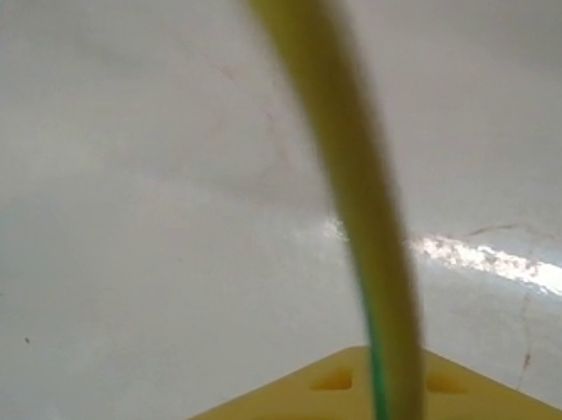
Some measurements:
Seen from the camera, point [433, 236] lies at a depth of 16 cm.
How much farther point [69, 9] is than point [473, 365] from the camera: 4 cm.
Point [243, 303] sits 21 cm from the camera.
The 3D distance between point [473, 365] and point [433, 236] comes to 4 cm.
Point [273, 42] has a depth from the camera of 17 cm.
